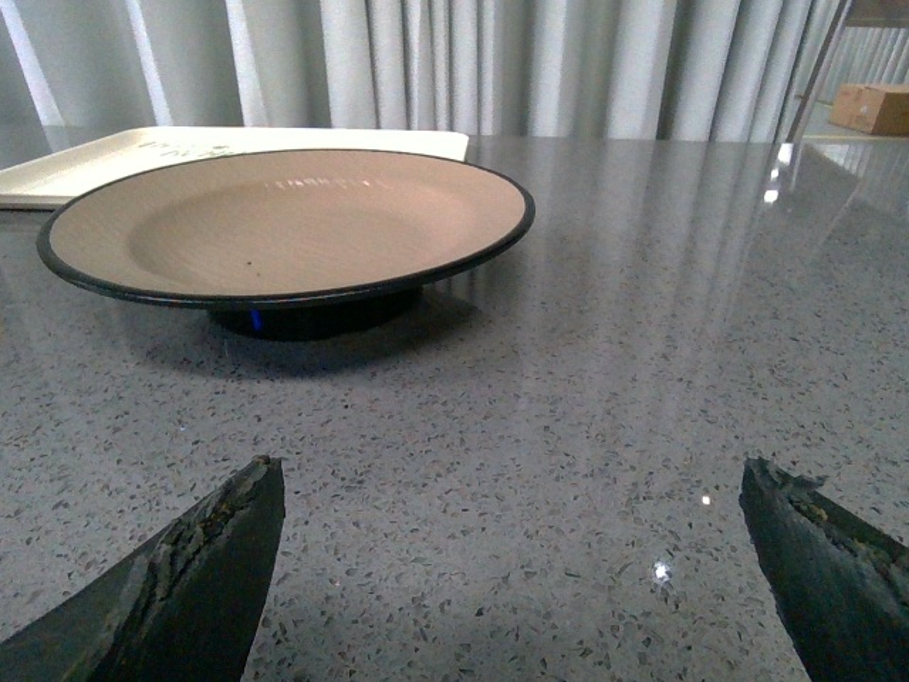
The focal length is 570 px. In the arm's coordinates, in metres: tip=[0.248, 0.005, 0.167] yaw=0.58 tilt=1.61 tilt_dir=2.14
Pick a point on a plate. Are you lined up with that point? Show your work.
Plate: pixel (294, 228)
Spot straight below the gripper: (497, 675)
Gap right in the picture ≈ -0.101 m
Gap up in the picture ≈ 0.245 m
Picture right, in the arm's axes = (cos(yaw), sin(yaw)) = (cos(0.58), sin(0.58)) = (0.836, 0.548)
Picture up, in the arm's axes = (-sin(yaw), cos(yaw)) = (-0.548, 0.836)
Move = gap right · picture right + gap up · picture up = -0.101 · (0.836, 0.548) + 0.245 · (-0.548, 0.836) = (-0.219, 0.149) m
New position = tip + move = (0.248, 0.005) + (-0.219, 0.149) = (0.029, 0.154) m
Length of the move = √((-0.219)² + 0.149²) = 0.265 m
Lined up (within 0.02 m)? 0.265 ≥ 0.02, so no
